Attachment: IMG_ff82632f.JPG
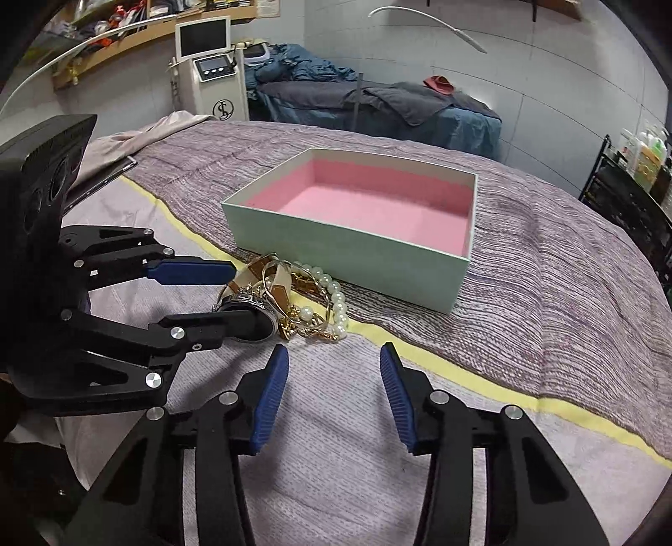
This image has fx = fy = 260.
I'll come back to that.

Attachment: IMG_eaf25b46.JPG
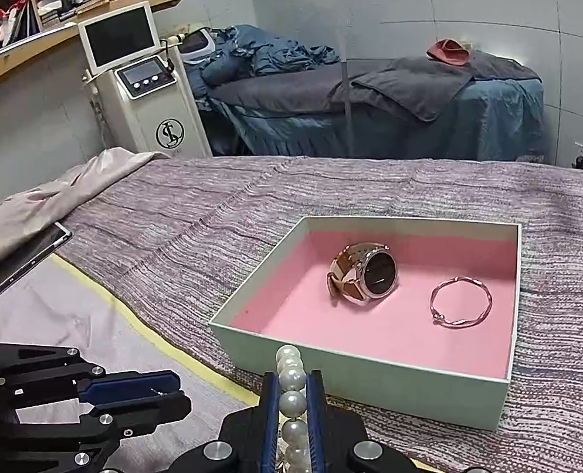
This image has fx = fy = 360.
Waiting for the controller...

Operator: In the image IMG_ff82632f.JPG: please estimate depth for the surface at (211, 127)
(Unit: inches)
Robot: 21.9 in
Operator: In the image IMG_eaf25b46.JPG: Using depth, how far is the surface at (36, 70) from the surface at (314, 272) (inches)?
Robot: 78.6 in
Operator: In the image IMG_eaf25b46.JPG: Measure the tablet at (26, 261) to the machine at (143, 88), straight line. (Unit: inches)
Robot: 42.2 in
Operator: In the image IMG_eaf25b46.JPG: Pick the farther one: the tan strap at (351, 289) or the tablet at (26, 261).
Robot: the tablet
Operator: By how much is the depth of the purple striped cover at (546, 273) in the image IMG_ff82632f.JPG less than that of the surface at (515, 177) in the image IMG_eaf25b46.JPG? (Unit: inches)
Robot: 8.0 in
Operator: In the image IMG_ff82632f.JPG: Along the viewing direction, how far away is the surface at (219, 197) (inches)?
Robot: 11.9 in
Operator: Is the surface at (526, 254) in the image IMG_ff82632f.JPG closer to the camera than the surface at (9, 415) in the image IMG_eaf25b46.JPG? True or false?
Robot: false
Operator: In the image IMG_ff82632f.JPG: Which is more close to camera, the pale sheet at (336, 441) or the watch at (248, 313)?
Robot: the pale sheet
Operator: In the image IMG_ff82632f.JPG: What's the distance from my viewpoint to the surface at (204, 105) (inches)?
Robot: 41.4 in
